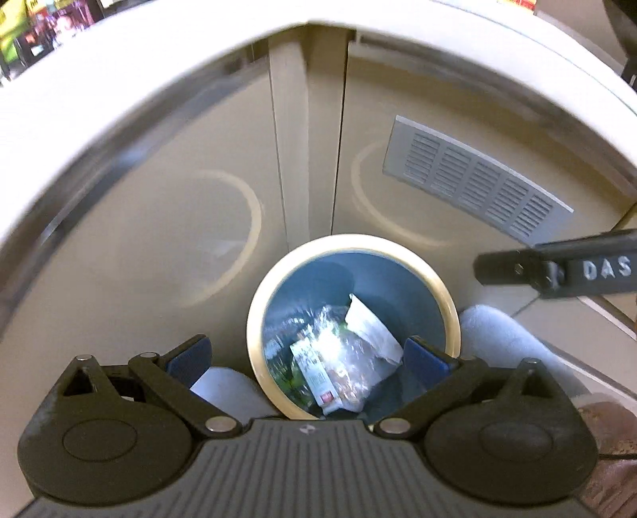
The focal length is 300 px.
Need depth of point (346, 409) from the camera. Answer: 0.490 meters
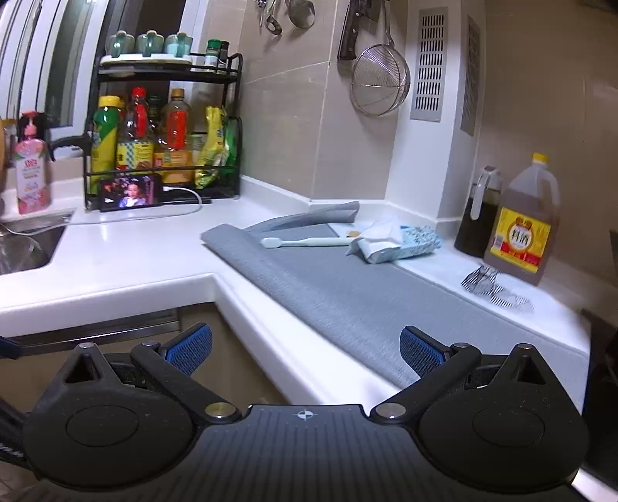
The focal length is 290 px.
Need depth of point (303, 114) from the camera. Answer: 0.527 meters
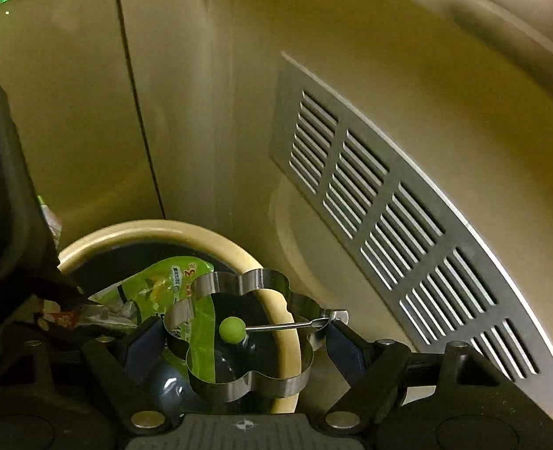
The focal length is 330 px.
Need depth of point (74, 189) from the camera. Answer: 0.287 meters
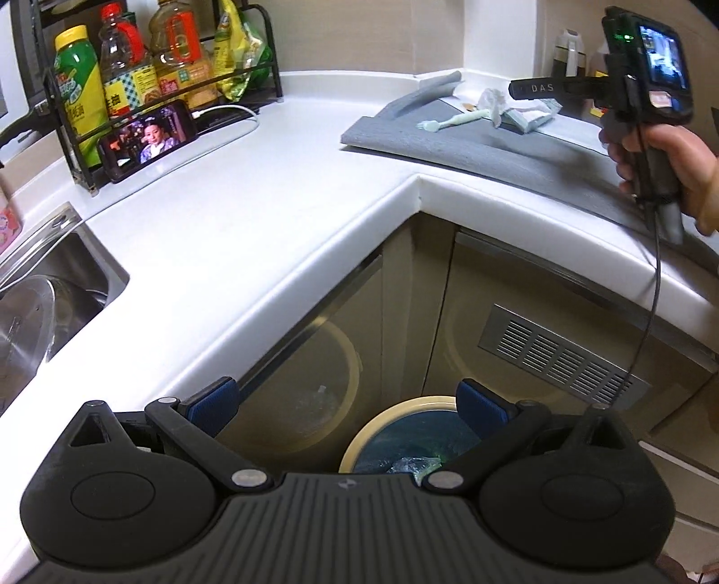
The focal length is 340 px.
Need depth of point (571, 356) from the camera. Answer: 0.331 meters
